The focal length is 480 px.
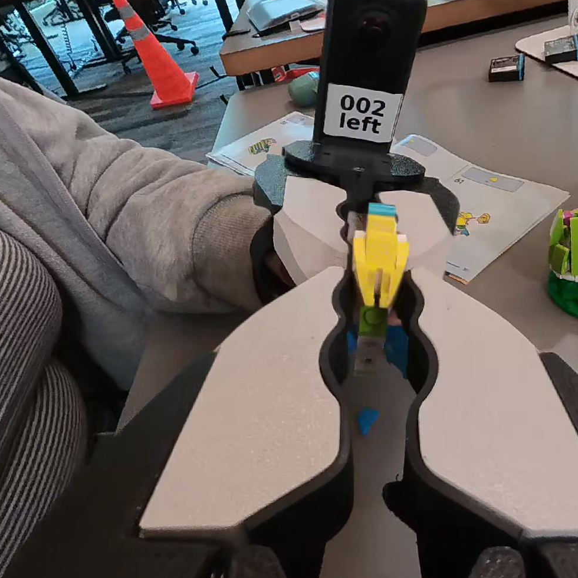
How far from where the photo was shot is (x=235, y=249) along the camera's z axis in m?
0.313

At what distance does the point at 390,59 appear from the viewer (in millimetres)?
228

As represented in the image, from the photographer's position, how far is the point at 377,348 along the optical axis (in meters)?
0.129

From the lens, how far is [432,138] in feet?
1.523

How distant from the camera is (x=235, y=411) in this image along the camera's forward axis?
8.4 centimetres

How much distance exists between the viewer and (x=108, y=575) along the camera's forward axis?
0.206 ft

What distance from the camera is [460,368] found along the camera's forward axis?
0.086 m

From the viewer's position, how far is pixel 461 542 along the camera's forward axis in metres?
0.066

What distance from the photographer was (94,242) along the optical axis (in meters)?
0.371
